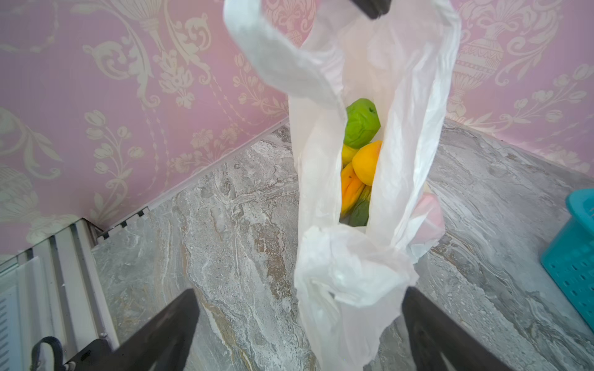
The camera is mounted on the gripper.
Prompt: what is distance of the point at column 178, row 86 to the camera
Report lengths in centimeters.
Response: roughly 37.5 cm

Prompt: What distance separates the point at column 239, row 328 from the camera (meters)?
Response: roughly 0.264 m

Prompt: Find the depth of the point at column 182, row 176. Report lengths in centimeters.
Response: roughly 46.9 cm

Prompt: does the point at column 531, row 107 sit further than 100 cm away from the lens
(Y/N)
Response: N

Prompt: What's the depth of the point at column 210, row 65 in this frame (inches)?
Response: roughly 15.5 in

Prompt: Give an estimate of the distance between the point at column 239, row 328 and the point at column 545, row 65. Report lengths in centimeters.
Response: roughly 65.1 cm

